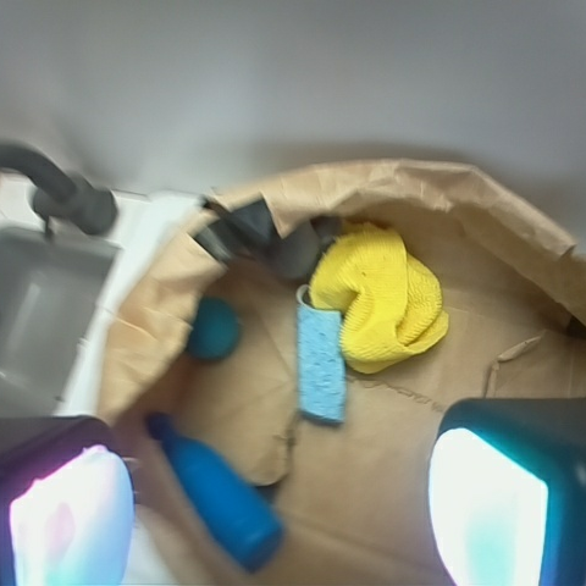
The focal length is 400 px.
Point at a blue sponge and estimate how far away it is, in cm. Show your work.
Location: (322, 361)
Edges: (319, 311), (323, 423)
Size in pixels = sqrt((323 - 319)**2 + (423 - 311)**2) = 112 px
Real size ~ 6.6 cm
Depth = focal length * real size / size in pixels = 400 * 6.6 / 112 = 23.6 cm
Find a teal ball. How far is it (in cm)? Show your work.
Location: (214, 327)
Edges: (206, 360), (225, 301)
Size in pixels = sqrt((225 - 206)**2 + (360 - 301)**2) = 62 px
Real size ~ 4.0 cm
Depth = focal length * real size / size in pixels = 400 * 4.0 / 62 = 25.8 cm
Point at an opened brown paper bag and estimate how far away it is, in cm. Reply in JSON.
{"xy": [521, 233], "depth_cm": 18.3}
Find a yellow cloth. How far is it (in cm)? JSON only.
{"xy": [381, 294], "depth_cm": 23.1}
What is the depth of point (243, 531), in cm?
19.5
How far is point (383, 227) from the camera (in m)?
0.24
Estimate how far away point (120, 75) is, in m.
0.23
